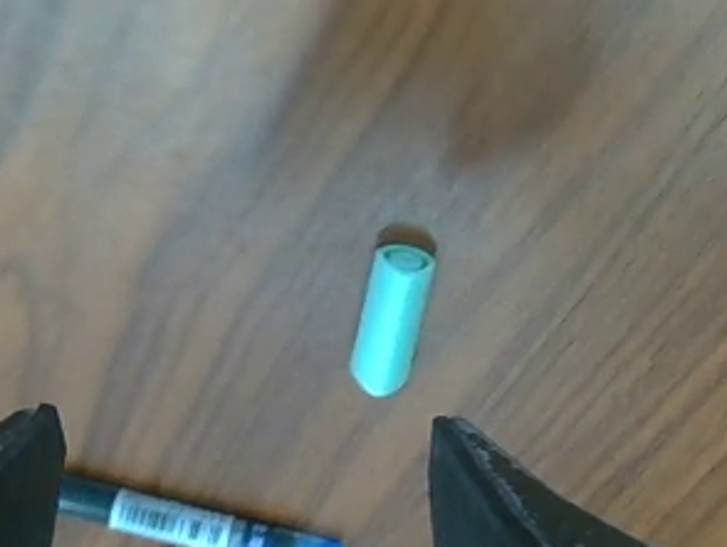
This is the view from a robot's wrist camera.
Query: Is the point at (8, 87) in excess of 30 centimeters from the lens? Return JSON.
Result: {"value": false}
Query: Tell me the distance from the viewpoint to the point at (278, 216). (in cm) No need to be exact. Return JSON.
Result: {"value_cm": 20}
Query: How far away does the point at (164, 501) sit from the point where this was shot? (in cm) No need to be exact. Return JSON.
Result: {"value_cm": 24}
